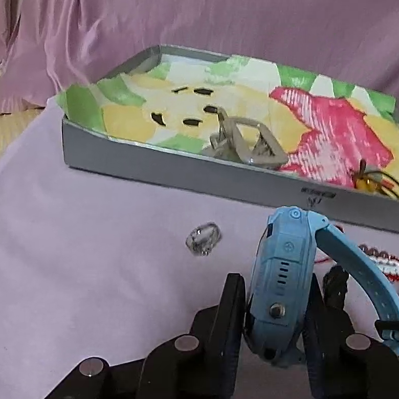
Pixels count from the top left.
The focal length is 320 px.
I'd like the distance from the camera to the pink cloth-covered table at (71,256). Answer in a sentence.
That's 166 mm.

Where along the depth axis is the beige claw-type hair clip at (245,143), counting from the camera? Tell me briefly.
217 mm.

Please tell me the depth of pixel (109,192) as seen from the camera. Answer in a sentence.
I'd say 208 mm.

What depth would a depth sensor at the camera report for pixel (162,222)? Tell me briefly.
Around 195 mm.

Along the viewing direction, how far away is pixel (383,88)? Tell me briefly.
Looks like 947 mm.

